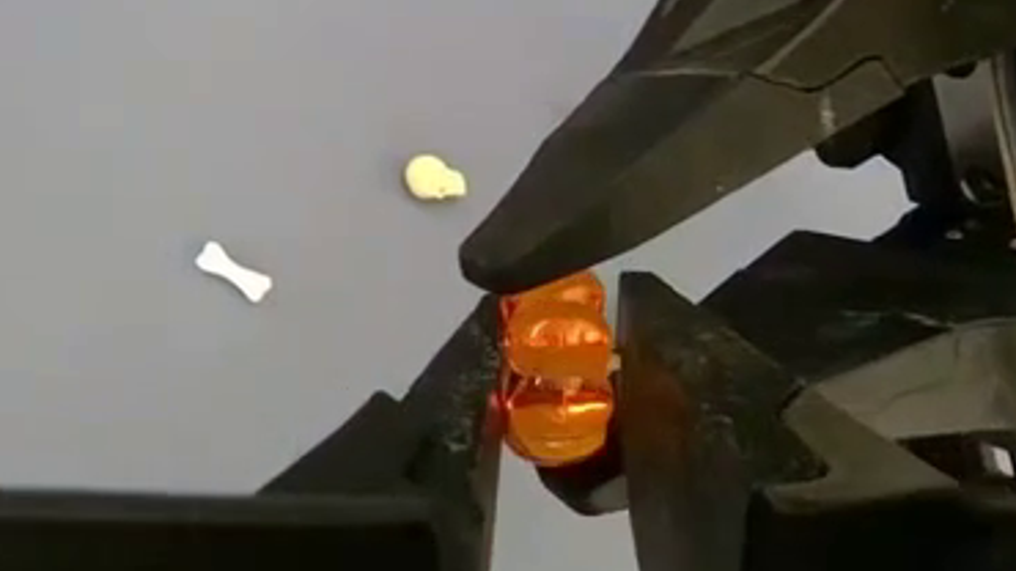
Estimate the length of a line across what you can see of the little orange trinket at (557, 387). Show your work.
True span ≈ 2.1 cm
Endpoints: (557, 281), (557, 468)
Span in pixels = 468 - 281 = 187 px
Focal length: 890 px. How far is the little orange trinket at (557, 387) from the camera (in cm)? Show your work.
Distance from the camera = focal length × true span / span in pixels = 890 × 2.1 / 187 = 10.0 cm
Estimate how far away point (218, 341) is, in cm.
28.7
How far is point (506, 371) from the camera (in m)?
0.092
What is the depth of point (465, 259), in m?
0.105
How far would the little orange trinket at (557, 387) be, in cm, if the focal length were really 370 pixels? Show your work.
Distance from the camera = focal length × true span / span in pixels = 370 × 2.1 / 187 = 4.2 cm
